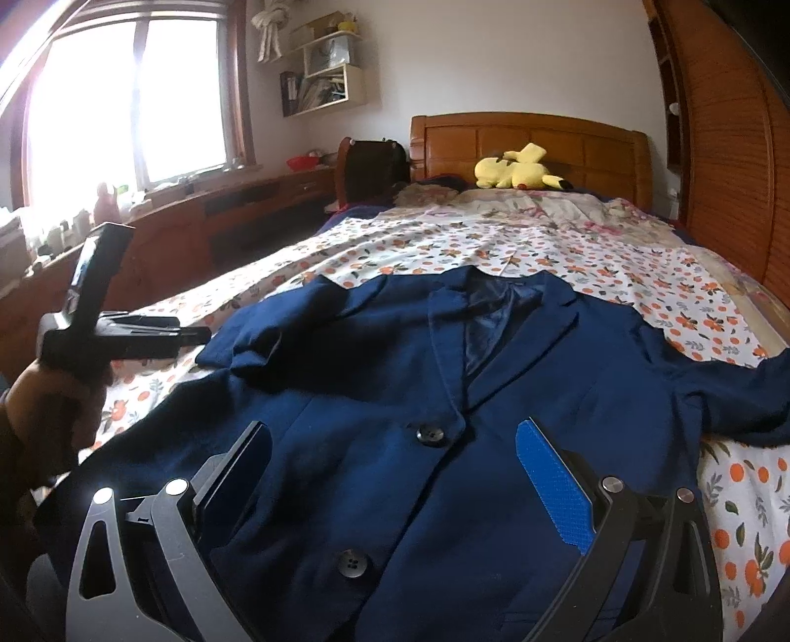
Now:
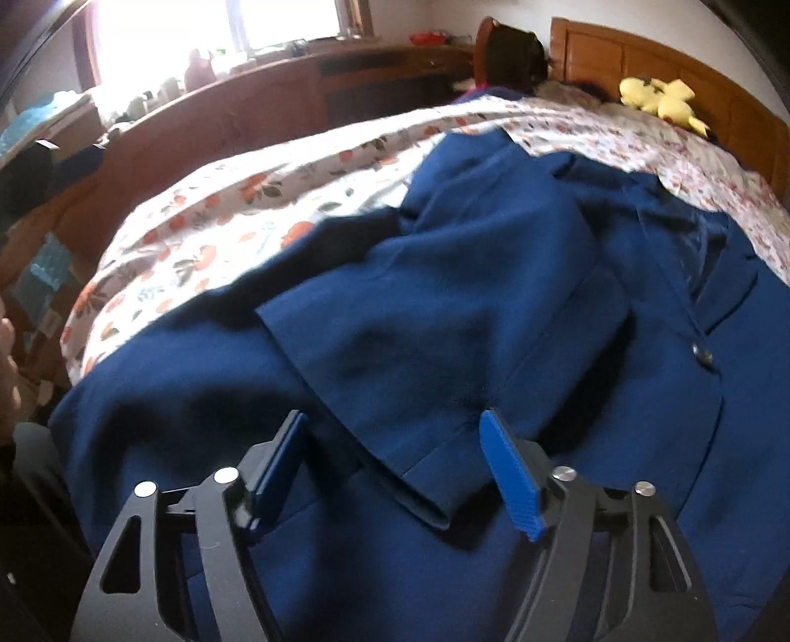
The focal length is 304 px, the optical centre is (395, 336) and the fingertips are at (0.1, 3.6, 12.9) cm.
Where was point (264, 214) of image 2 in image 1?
[155, 374]
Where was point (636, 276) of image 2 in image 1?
[404, 383]
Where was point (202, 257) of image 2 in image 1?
[116, 410]
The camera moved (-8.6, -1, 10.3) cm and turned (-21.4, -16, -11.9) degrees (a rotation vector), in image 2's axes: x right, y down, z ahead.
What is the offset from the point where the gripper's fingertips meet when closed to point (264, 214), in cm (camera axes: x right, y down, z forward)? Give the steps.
Same point in image 1: (155, 374)
Lens distortion: too large to triangulate
Depth ≈ 28.3 cm
Right of the camera ≈ -14.0 cm
Down from the camera ≈ -13.0 cm
From the fingertips = (right, down, depth) − fingertips = (-14.0, -13.0, 28.3) − (0.1, 3.6, 12.9) = (-14.1, -16.6, 15.4) cm
Would closing now pinch that exact spot? no
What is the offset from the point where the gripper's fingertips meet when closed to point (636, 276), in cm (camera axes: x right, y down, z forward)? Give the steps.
Same point in image 1: (404, 383)
Lens distortion: too large to triangulate
Depth ≈ 16.7 cm
Right of the camera ≈ 17.6 cm
Down from the camera ≈ -4.3 cm
From the fingertips = (right, down, depth) − fingertips = (17.6, -4.3, 16.7) − (0.1, 3.6, 12.9) = (17.5, -7.9, 3.8) cm
Would closing now pinch that exact spot? no
